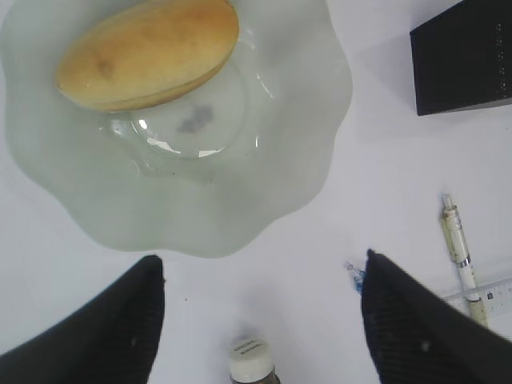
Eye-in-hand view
In the gripper frame, what is the left/right and up/down move toward the white cap at 251,364?
0.3 in to the left, 5.8 in down
How far is the white cap at 251,364 beyond where the jaws currently end, along the gripper axis?
4.4 in
